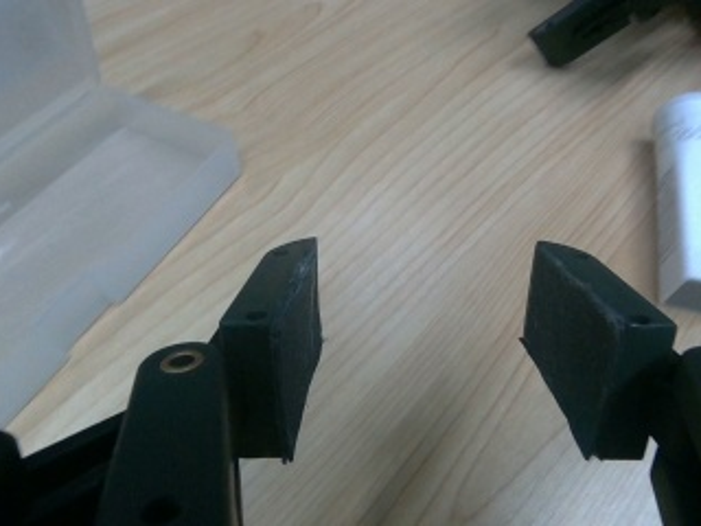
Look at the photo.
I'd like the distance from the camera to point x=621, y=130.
205 mm
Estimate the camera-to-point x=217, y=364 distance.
70 mm
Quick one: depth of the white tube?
153 mm
